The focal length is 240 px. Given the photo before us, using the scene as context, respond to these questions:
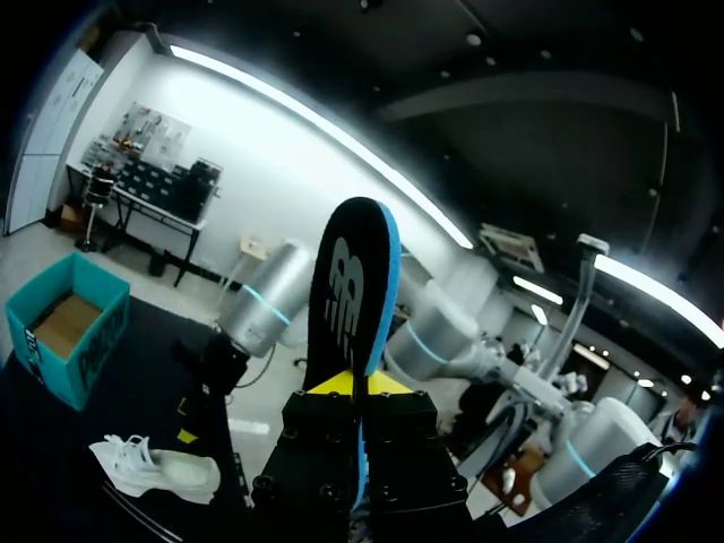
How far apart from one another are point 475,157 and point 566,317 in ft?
16.944

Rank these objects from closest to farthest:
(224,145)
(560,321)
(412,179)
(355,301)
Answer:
(355,301) < (224,145) < (412,179) < (560,321)

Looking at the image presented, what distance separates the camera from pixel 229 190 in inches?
96.89

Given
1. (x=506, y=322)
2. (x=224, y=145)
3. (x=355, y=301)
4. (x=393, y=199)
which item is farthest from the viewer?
(x=506, y=322)

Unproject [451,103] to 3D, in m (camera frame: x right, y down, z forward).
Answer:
(0.831, -1.626, 1.682)

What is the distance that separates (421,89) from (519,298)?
6.575 meters

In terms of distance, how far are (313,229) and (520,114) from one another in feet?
9.707

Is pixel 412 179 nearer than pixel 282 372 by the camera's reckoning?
No

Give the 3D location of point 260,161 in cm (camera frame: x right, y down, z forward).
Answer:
(-126.7, -144.5, 252.3)

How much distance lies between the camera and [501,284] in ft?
19.114

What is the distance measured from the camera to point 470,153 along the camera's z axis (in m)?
2.847

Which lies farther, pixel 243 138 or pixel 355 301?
pixel 243 138

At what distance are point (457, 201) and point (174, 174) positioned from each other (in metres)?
4.224

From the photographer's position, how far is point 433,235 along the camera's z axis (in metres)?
4.314

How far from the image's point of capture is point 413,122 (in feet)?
9.377

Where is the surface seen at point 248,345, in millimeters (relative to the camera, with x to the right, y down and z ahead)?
(-162, 96, 302)

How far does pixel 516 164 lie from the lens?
242.4 centimetres

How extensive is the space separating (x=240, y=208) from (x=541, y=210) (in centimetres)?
434.3

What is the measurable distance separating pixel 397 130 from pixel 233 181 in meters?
2.329

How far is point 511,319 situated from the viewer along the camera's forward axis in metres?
6.704

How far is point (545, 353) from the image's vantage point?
4.911 meters

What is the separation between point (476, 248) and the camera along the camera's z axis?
4474 millimetres

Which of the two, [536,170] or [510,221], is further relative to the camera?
[510,221]
